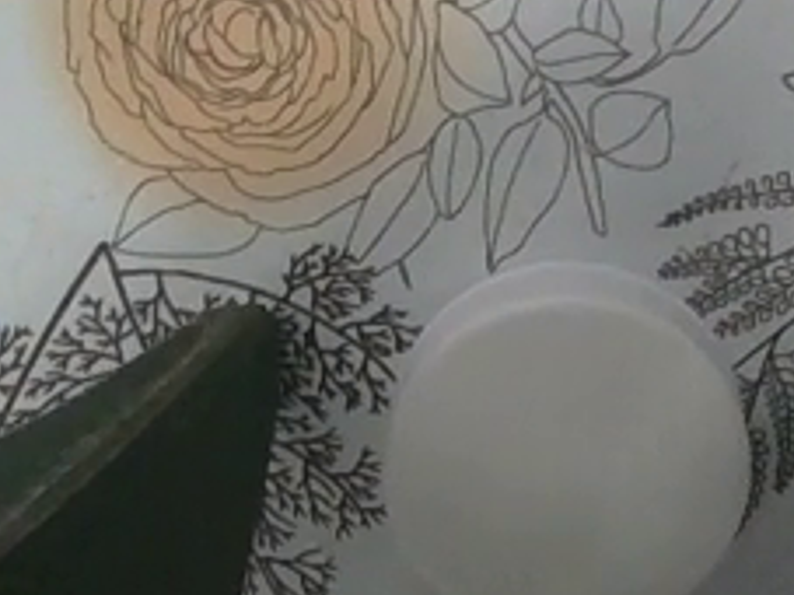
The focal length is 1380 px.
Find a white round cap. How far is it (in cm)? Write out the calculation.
Pixel: (568, 453)
Edge pixels: (390, 449), (746, 449)
Apparent span = 746 - 390 = 356 px
Physical span ≈ 3.9 cm
Distance = focal length × physical span / apparent span = 1380 × 3.9 / 356 = 15.1 cm
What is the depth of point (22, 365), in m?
0.15
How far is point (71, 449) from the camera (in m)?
0.10
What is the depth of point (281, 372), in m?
0.15
